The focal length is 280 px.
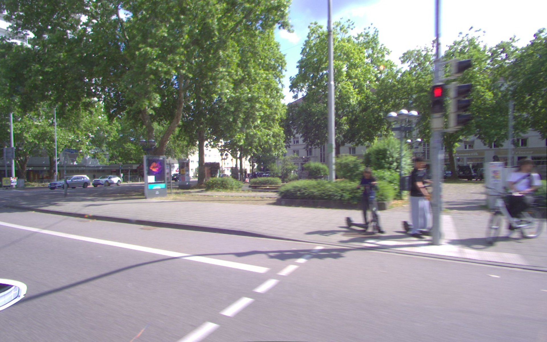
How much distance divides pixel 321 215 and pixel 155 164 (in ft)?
36.3

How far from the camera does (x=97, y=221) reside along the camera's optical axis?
10.0 m

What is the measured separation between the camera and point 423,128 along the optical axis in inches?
1344

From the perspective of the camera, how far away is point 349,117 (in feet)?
144

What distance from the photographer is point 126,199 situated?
1568 cm

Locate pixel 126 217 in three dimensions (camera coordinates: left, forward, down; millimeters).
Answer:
(5248, 9975, 1417)

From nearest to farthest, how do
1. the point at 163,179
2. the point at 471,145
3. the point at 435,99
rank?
1. the point at 435,99
2. the point at 163,179
3. the point at 471,145

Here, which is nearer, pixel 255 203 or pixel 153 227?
pixel 153 227

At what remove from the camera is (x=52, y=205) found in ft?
46.3

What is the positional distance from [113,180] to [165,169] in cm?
2768

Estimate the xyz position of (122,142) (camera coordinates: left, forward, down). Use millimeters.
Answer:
(36009, 66772, -7662)

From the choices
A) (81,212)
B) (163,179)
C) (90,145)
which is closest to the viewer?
(81,212)

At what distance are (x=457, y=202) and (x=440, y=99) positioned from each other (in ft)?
26.8

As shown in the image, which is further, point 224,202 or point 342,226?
point 224,202

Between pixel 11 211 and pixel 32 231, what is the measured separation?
683 cm

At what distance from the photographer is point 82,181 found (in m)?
33.8

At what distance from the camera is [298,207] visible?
11.7 metres

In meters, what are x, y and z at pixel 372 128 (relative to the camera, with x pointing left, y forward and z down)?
(-14.73, 41.90, -6.89)

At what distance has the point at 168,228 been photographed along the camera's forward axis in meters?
8.65

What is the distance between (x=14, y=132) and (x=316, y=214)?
4358cm

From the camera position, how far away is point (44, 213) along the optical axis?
12.4 metres

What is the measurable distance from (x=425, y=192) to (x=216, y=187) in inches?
655
